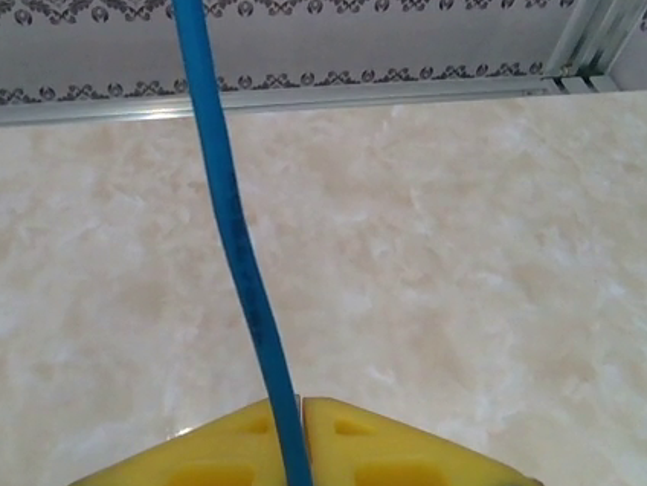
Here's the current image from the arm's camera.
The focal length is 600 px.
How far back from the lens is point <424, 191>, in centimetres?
44.7 centimetres
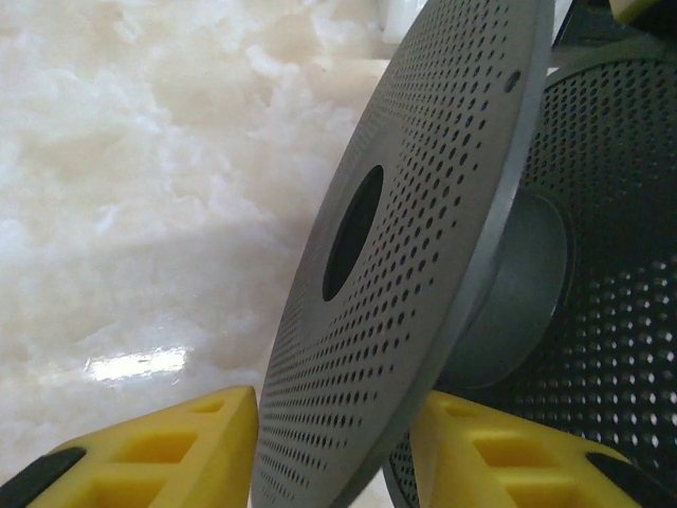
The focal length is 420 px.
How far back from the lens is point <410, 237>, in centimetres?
8.9 centimetres
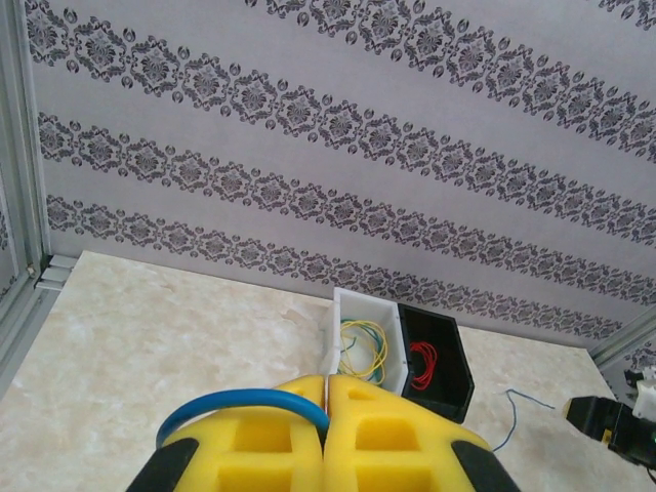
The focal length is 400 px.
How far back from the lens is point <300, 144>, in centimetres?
56.0 centimetres
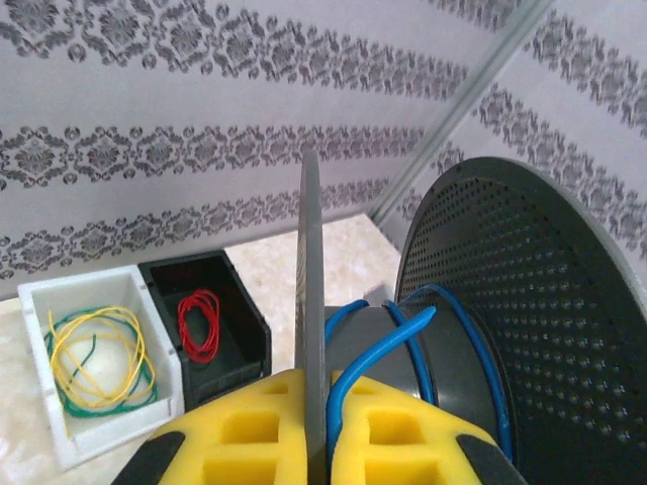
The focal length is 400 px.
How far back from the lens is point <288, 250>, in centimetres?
74.1 centimetres
